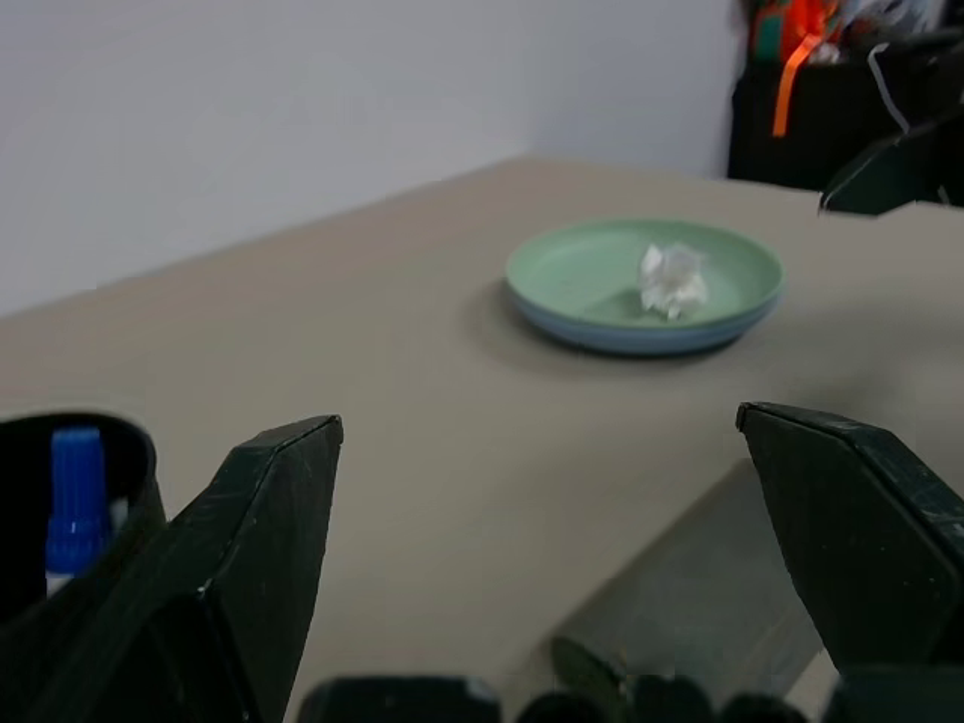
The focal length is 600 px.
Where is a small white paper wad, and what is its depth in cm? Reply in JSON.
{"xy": [671, 279], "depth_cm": 40.0}
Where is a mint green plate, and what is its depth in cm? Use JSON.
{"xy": [603, 279], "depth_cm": 43.1}
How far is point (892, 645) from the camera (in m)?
0.067
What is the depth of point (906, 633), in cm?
6.5
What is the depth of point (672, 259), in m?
0.406
